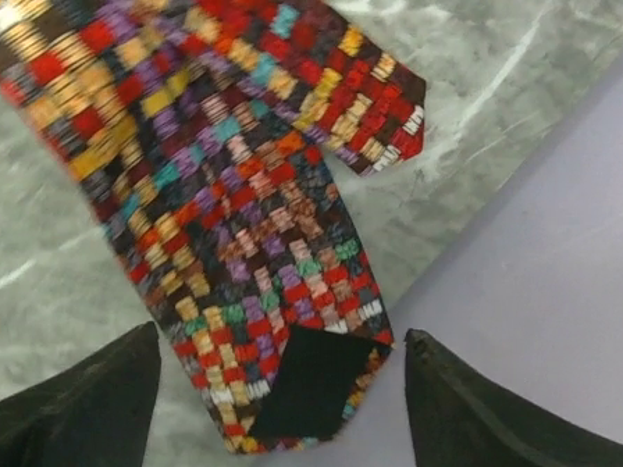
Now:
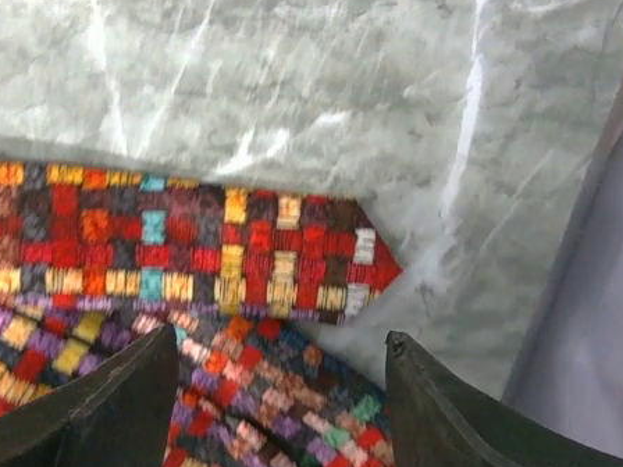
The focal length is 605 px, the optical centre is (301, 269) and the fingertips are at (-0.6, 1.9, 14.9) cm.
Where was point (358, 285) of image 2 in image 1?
[393, 149]
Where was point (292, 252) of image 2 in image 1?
[370, 99]
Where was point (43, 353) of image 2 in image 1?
[142, 85]
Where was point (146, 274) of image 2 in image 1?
[264, 59]
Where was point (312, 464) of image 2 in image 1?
[277, 286]
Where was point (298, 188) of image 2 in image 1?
[386, 52]
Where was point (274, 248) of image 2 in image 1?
[360, 89]
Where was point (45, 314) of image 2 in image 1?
[160, 48]
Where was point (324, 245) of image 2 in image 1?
[392, 105]
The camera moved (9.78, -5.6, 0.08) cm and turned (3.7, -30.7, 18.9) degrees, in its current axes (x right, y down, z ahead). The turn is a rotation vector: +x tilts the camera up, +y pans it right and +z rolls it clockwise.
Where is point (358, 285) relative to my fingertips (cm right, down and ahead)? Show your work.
In image 1: (393, 149)
Lens distortion: small
Corrected for the turn = (393, 149) rotated by (-3.7, 30.7, -18.9) degrees = (730, 74)
Parallax in x = 730 - 358 = 372 px
Pixels from centre = 730 - 301 = 429 px
Depth = (focal length * move right - pixels from centre * move ahead) / parallax = (605 * 9.78 - 429 * 0.08) / 372 = (5916.9 - 34.32) / 372 = 5882.58 / 372 = 15.8 cm
Right of the camera = (x - centre x) * depth / focal length = (358 - 301) * 15.8 / 605 = 1.5 cm
Down from the camera = (y - centre y) * depth / focal length = (285 - 269) * 15.8 / 605 = 0.4 cm
From the fingertips = (right, down, depth) - fingertips = (1.5, 0.4, 15.8) - (-0.6, 1.9, 14.9) = (2.1, -1.5, 0.9) cm
Between the fingers? no
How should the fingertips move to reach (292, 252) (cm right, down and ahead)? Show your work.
In image 1: (370, 99)
Lens distortion: small
Corrected for the turn = (370, 99) rotated by (-3.7, 30.7, -18.9) degrees = (675, 34)
Parallax in x = 675 - 292 = 383 px
Pixels from centre = 675 - 301 = 374 px
Depth = (focal length * move right - pixels from centre * move ahead) / parallax = (605 * 9.78 - 374 * 0.08) / 383 = (5916.9 - 29.92) / 383 = 5886.98 / 383 = 15.4 cm
Right of the camera = (x - centre x) * depth / focal length = (292 - 301) * 15.4 / 605 = -0.2 cm
Down from the camera = (y - centre y) * depth / focal length = (252 - 269) * 15.4 / 605 = -0.4 cm
From the fingertips = (right, down, depth) - fingertips = (-0.2, -0.4, 15.4) - (-0.6, 1.9, 14.9) = (0.4, -2.3, 0.5) cm
Between the fingers? no
